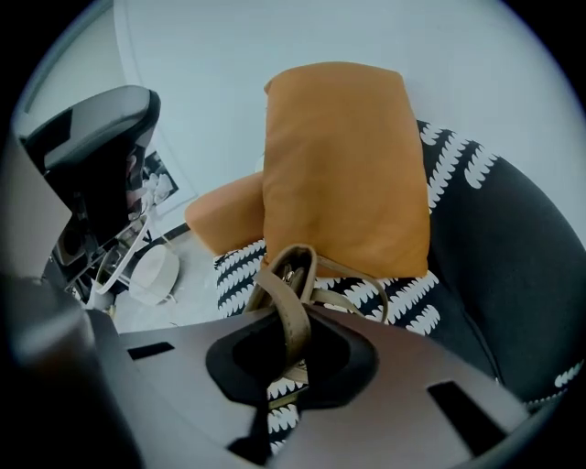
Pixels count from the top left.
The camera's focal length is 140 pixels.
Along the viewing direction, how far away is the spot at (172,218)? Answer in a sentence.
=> The depth is 49.5 inches.
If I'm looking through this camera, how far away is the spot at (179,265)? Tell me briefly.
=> 40.6 inches or so.
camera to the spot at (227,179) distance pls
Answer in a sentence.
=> The camera is 47.8 inches from the spot at (227,179).
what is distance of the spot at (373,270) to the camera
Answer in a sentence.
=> It's roughly 10.2 inches from the lens.
